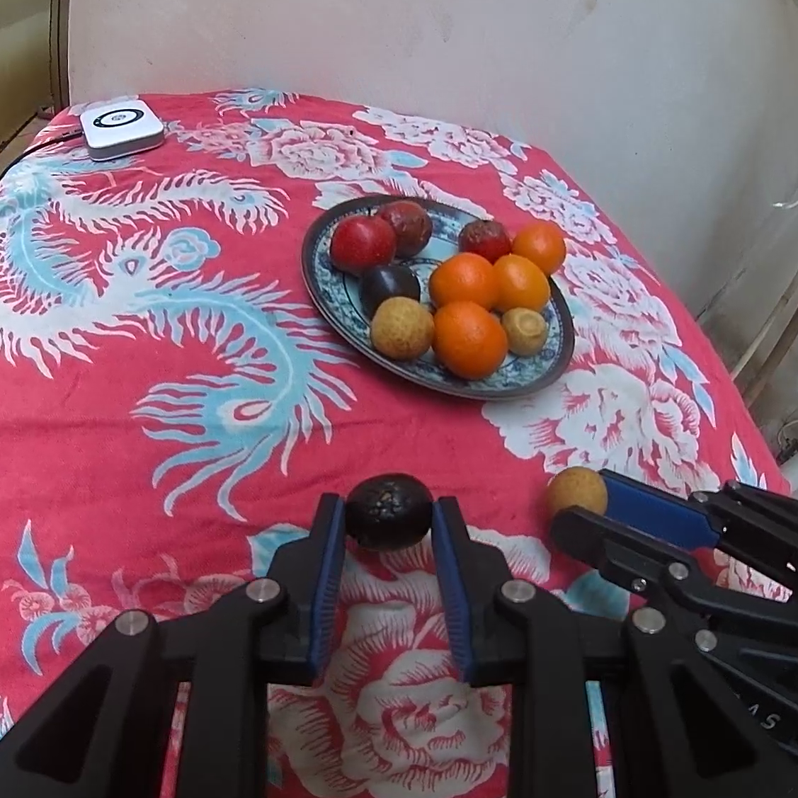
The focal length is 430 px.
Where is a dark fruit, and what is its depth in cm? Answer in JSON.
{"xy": [389, 511], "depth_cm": 11.7}
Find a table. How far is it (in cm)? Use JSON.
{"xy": [48, 350], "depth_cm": 14.4}
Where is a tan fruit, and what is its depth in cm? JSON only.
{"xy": [576, 492], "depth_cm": 14.2}
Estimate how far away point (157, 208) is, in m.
0.207
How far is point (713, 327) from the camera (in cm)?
89.4
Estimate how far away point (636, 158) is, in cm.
49.4
